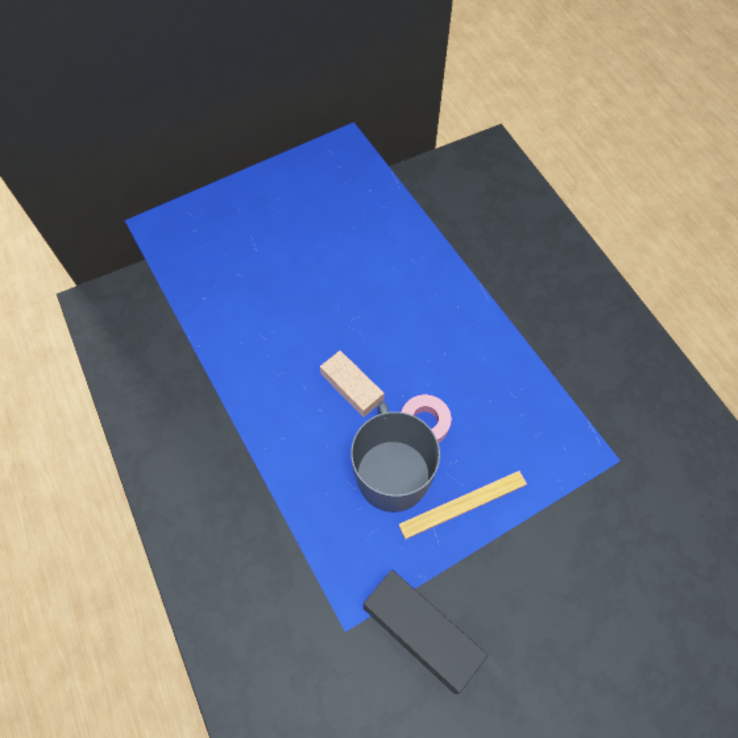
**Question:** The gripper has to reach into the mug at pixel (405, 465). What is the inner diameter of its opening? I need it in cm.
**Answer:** ~9.5 cm

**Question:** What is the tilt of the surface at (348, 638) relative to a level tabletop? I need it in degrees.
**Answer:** ~0 degrees

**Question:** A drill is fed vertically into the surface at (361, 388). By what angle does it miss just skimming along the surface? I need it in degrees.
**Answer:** ~90 degrees

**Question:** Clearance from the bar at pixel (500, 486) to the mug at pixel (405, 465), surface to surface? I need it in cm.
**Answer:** ~1.2 cm

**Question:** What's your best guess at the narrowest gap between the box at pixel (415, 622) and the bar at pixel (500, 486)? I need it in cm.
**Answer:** ~4.5 cm

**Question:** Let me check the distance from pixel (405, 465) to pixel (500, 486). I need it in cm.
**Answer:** ~11.6 cm

